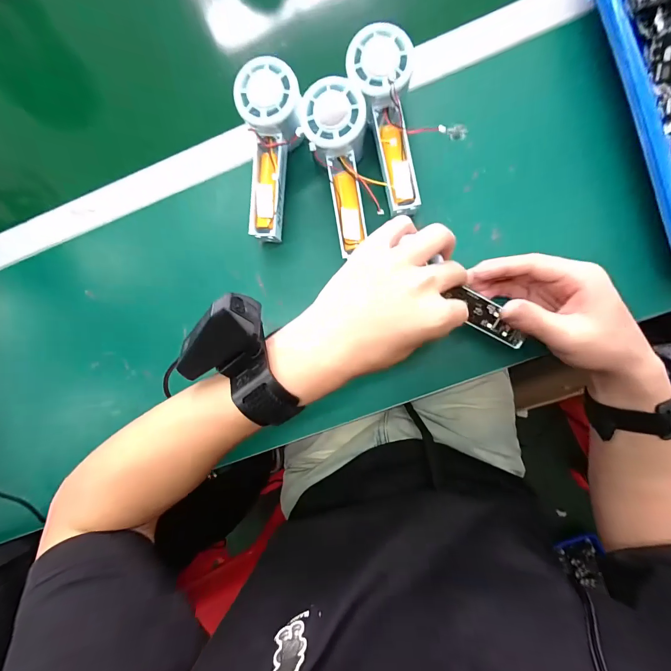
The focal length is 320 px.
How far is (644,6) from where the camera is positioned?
281 millimetres

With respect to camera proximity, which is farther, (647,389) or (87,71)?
(87,71)

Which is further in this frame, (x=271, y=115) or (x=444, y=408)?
(x=444, y=408)

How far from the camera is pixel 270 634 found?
0.702ft

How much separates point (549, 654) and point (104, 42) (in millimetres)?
1716

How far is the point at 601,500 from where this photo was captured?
0.319m

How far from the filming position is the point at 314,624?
8.34 inches

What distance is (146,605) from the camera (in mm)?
208

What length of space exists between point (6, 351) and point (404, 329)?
0.451 m

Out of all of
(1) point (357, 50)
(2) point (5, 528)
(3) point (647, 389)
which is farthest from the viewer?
(2) point (5, 528)

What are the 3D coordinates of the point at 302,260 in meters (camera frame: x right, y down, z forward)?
(-0.036, -0.082, 0.354)

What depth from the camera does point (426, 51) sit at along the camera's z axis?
35.0 cm

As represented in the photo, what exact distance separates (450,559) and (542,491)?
1.948ft

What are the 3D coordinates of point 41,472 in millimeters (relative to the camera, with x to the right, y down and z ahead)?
(-342, 160, 375)

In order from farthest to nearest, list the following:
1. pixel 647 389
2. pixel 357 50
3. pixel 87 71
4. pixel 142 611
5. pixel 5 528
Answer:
1. pixel 87 71
2. pixel 5 528
3. pixel 357 50
4. pixel 647 389
5. pixel 142 611

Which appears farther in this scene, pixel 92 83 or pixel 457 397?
pixel 92 83

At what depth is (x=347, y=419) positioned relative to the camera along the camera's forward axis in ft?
1.167

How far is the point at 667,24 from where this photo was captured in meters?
0.279

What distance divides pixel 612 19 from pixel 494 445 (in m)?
0.454

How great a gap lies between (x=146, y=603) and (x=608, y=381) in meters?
0.382

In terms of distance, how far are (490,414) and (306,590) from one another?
315mm

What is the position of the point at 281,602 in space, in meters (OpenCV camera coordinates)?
(-0.040, 0.200, 0.242)

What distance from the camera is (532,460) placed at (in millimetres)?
742
